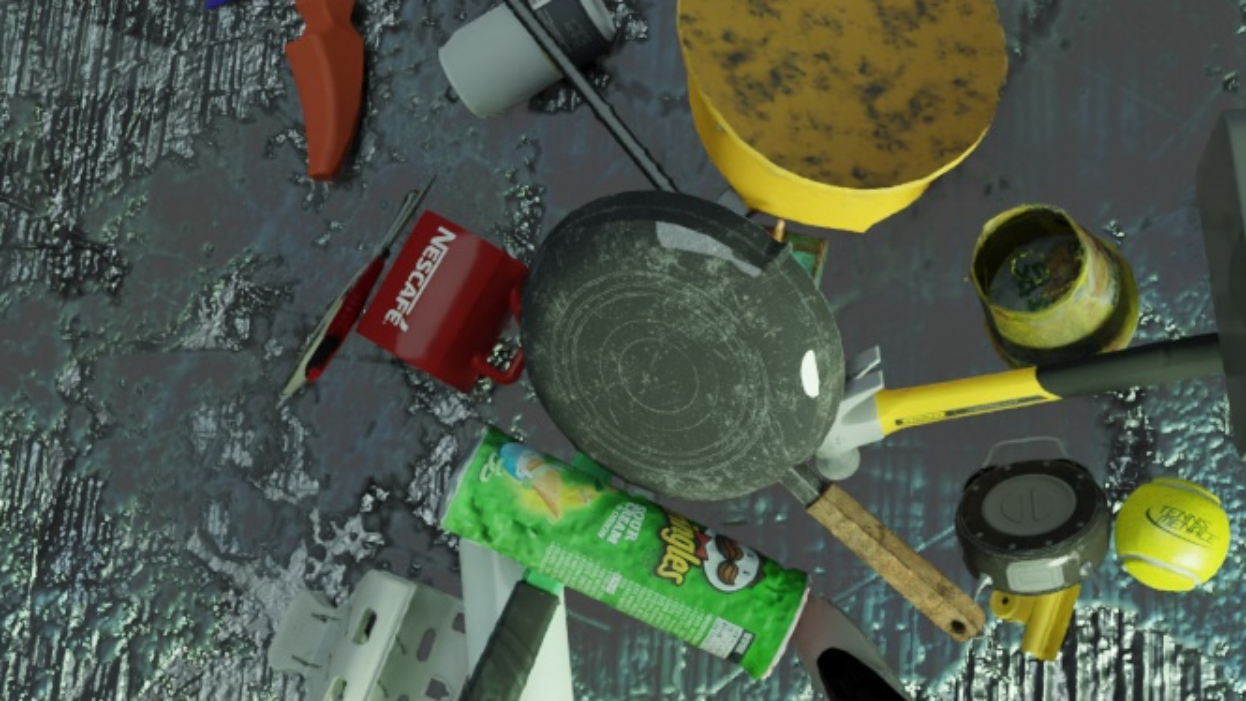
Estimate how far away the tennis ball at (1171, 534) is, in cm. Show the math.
Opposite edges: (1112, 534), (1230, 534)
Real span parallel to the image plane ≈ 6.9 cm
Apparent span = 1230 - 1112 = 118 px
Focal length ≈ 1720 px
Depth = focal length · real span / apparent span = 1720 · 6.9 / 118 = 100.6 cm
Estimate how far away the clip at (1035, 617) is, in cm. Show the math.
Opposite edges: (989, 600), (1076, 599)
Real span parallel to the image plane ≈ 5.3 cm
Apparent span = √((1076 - 989)² + (600 - 599)²) = 87 px
Depth = focal length · real span / apparent span = 1720 · 5.3 / 87 = 104.8 cm
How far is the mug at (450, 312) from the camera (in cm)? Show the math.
Opposite edges: (376, 289), (523, 371)
Real span parallel to the image plane ≈ 11.5 cm
Apparent span = √((523 - 376)² + (371 - 289)²) = 168 px
Depth = focal length · real span / apparent span = 1720 · 11.5 / 168 = 117.7 cm
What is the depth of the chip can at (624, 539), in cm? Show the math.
Opposite edges: (457, 473), (794, 628)
Real span parallel to the image plane ≈ 22.5 cm
Apparent span = √((794 - 457)² + (628 - 473)²) = 371 px
Depth = focal length · real span / apparent span = 1720 · 22.5 / 371 = 104.3 cm
